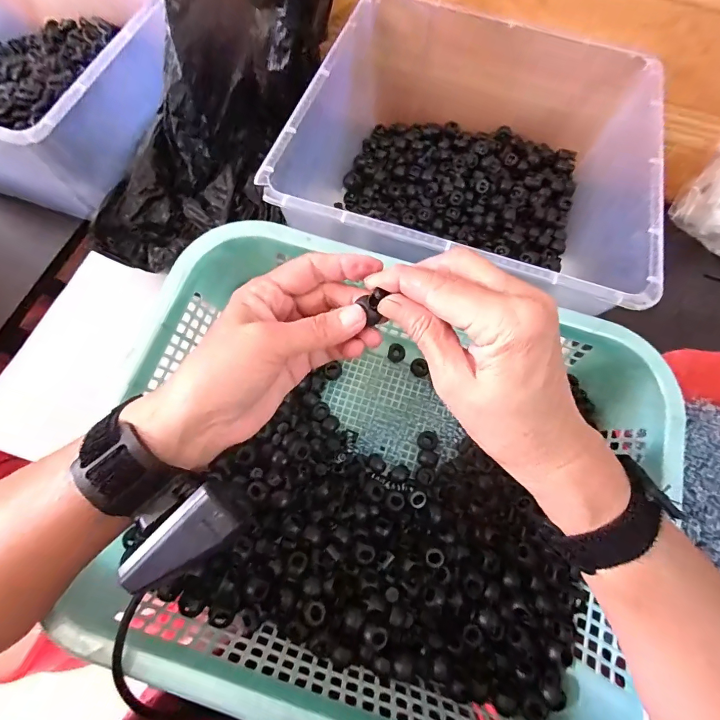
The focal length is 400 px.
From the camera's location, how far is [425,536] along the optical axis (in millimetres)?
320

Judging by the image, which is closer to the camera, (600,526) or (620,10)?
(600,526)

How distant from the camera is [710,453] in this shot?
36.1cm

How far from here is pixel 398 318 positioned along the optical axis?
0.21 metres

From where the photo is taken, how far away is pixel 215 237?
1.020 ft

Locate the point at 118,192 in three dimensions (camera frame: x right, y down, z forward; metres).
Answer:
(-0.235, -0.163, 0.386)

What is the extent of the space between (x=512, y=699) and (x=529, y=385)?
0.24 m

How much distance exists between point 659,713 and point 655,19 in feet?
1.70

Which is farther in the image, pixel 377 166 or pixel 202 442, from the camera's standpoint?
pixel 377 166

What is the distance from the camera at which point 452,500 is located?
334 mm

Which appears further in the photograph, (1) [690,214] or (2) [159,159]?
(1) [690,214]

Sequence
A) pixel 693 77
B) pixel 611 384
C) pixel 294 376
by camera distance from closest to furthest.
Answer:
pixel 294 376 → pixel 611 384 → pixel 693 77

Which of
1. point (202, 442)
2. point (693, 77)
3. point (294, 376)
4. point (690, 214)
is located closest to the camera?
point (202, 442)

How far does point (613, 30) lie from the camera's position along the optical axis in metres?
0.35

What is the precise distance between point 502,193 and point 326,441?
13.06 inches

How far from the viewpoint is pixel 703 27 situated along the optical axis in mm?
333

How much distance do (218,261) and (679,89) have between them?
1.582 ft

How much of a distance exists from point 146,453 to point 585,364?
0.33 meters

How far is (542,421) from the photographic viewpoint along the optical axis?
0.18 meters

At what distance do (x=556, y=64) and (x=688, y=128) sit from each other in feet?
0.54

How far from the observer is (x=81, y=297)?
1.450 feet

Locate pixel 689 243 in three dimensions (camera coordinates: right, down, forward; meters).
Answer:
(0.401, -0.142, 0.468)

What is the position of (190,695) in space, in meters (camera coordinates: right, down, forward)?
(-0.093, 0.186, 0.232)
